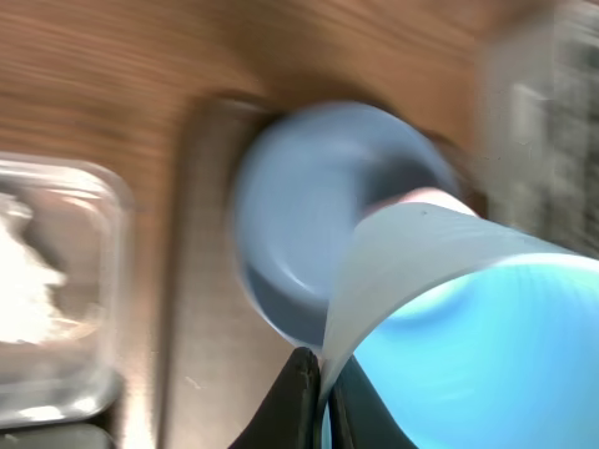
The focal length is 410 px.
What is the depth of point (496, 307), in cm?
13.7
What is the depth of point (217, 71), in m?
0.331
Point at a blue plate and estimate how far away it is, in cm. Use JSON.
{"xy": [341, 157], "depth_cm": 36.7}
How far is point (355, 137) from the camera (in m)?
0.357
